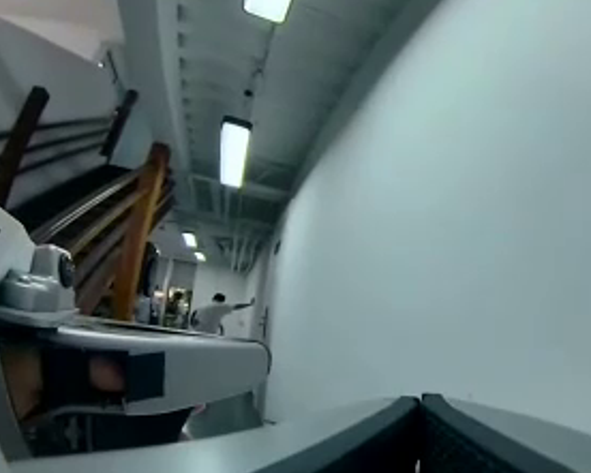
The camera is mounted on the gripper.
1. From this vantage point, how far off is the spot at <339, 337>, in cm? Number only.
120.8
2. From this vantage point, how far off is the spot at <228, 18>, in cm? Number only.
173.0
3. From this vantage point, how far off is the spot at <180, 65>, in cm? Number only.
219.6
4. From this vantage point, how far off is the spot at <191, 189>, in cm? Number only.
389.8
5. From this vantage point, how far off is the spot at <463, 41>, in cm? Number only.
70.9
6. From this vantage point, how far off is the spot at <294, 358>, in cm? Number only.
191.7
